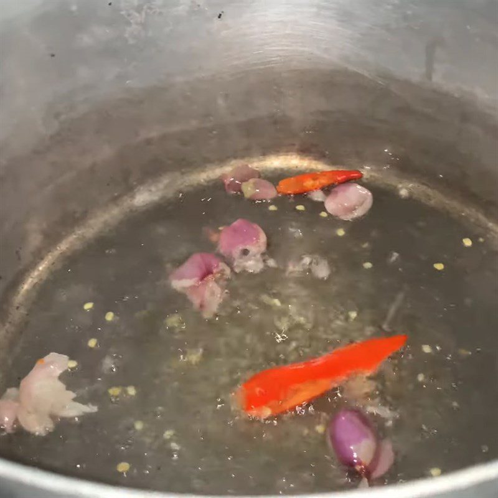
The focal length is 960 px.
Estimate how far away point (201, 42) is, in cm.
42.1
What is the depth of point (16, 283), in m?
0.42
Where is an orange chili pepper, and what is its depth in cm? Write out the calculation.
Pixel: (312, 376)
Edge pixels: (239, 404), (406, 340)
Size in the image = sqrt((406 - 239)^2 + (404 - 340)^2) = 179 px
Real size ≈ 7.0 cm
Distance from the camera = focal length * real size / size in the image = 960 * 7.0 / 179 = 37.5 cm
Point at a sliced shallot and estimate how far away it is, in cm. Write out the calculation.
Pixel: (359, 444)
Edge pixels: (334, 416), (384, 473)
Size in the image = sqrt((384 - 334)^2 + (473 - 416)^2) = 76 px
Real size ≈ 2.8 cm
Distance from the camera = focal length * real size / size in the image = 960 * 2.8 / 76 = 35.4 cm
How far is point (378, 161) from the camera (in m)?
0.45
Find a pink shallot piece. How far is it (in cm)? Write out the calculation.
Pixel: (202, 281)
Edge pixels: (193, 254), (213, 314)
Size in the image = sqrt((213 - 193)^2 + (314 - 254)^2) = 63 px
Real size ≈ 2.7 cm
Distance from the camera = focal length * real size / size in the image = 960 * 2.7 / 63 = 41.1 cm
